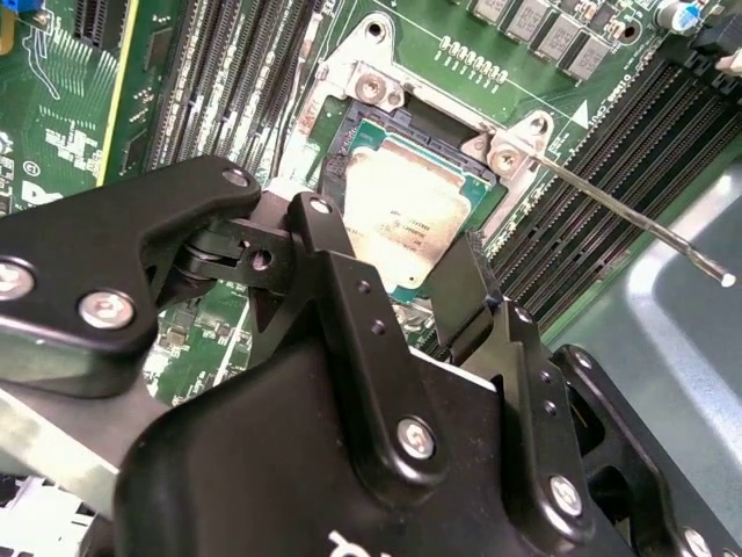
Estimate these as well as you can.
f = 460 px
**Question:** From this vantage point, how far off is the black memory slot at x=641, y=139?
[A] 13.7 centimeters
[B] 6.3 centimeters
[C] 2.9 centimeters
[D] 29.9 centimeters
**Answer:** [A]

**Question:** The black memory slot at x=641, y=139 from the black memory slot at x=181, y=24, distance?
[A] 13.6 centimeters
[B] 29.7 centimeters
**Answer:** [A]

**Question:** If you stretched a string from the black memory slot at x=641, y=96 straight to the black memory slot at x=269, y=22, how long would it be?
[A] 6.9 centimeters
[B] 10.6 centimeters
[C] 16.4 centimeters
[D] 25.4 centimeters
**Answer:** [B]

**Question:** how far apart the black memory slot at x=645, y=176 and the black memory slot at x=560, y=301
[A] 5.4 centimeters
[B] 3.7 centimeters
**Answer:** [A]

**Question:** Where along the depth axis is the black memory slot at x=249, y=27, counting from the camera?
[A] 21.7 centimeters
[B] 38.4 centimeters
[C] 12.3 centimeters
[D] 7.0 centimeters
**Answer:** [C]

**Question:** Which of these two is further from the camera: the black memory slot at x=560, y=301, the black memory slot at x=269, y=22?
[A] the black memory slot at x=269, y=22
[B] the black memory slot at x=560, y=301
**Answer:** [B]

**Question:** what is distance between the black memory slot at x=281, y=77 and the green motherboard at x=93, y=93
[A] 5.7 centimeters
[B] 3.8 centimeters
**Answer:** [A]

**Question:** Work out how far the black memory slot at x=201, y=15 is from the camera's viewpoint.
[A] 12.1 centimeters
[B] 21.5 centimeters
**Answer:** [A]

